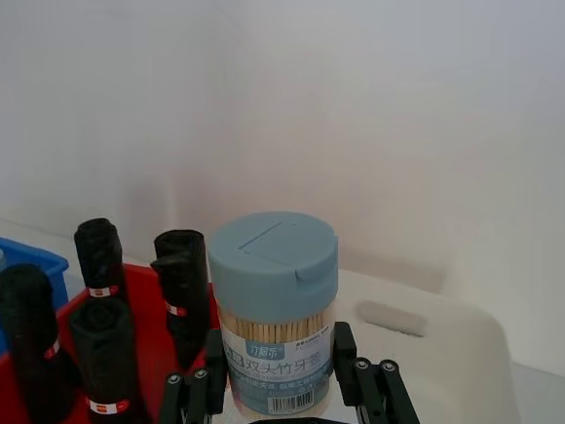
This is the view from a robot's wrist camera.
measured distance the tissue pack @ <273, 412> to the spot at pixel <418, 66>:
Can't see any tissue pack
Euclidean distance the tub @ <275, 309> to the spot at pixel <336, 200>:
347 millimetres
depth of the spot at pixel <348, 114>:
410 millimetres
the spot at pixel <388, 341> / the spot at pixel <453, 371> distance:
69 millimetres
